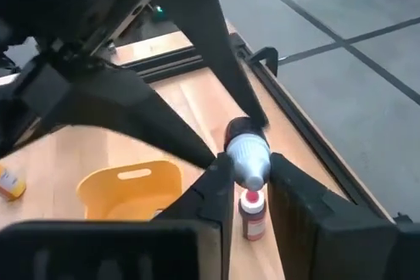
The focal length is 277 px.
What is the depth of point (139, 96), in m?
0.139
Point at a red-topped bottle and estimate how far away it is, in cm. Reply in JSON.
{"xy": [250, 216], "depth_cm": 32.6}
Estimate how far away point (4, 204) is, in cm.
44.8
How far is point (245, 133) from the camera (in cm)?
12.0
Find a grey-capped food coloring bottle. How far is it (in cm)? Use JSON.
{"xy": [248, 158], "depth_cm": 10.4}
